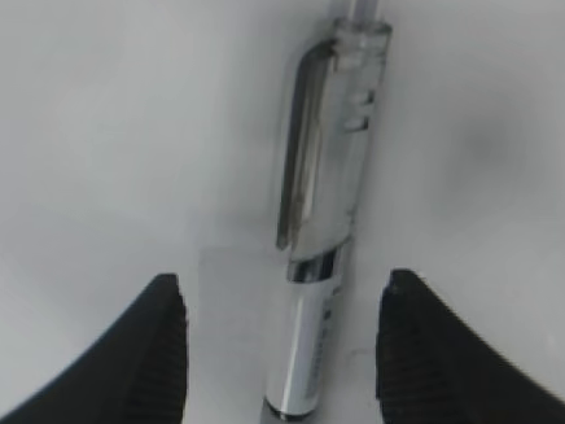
viewer distance to the surface at (368, 27) ... 0.113 m
measured depth of the surface at (518, 74) ... 0.120 m
camera depth of the surface at (125, 92) ... 0.124 m
depth of the grey pen at (323, 259) ... 0.127 m
the surface at (123, 403) camera distance ... 0.081 m
depth diff the surface at (123, 176) - the surface at (485, 420) ... 0.057 m
sensor-to-surface at (29, 301) distance ... 0.144 m
